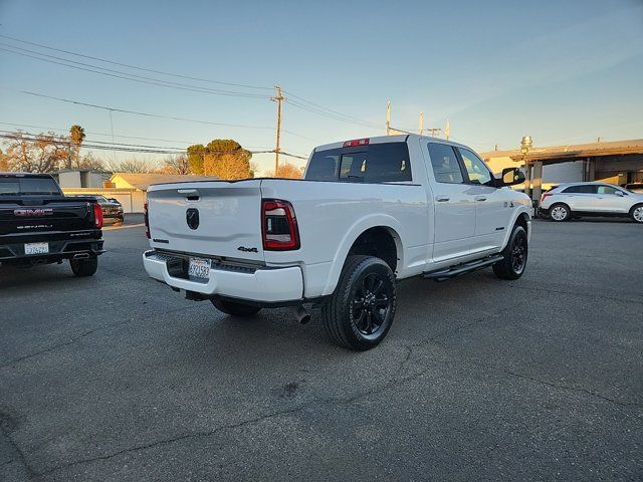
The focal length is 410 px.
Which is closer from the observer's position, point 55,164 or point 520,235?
point 520,235

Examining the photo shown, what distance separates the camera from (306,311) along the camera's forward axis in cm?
324

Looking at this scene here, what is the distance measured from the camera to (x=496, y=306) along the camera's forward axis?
504 cm

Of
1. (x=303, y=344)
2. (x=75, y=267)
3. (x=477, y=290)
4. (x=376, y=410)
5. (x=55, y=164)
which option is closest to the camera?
(x=376, y=410)

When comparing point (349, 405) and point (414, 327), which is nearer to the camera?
point (349, 405)

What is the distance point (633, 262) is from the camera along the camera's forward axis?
26.3 feet

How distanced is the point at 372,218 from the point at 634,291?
4541mm

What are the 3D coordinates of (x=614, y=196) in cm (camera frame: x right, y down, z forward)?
(1235, -188, 1739)

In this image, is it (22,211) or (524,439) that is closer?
(524,439)

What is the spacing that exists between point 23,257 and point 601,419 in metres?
7.03

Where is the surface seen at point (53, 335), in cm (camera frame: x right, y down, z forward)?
(-275, 98, 424)

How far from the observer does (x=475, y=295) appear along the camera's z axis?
5582 millimetres

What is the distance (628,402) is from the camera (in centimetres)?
275

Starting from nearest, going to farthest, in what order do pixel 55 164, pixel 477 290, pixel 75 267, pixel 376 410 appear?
pixel 376 410 → pixel 477 290 → pixel 75 267 → pixel 55 164

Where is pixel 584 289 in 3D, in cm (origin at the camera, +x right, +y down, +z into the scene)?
(373, 69, 586)

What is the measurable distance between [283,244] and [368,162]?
2.30 m

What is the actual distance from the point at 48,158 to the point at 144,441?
68.7 metres

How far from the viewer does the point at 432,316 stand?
468 centimetres

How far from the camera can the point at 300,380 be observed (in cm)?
315

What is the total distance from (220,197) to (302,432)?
5.82 feet

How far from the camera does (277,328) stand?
14.1 feet

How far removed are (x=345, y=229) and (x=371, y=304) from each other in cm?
80

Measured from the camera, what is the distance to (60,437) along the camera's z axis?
8.05 feet
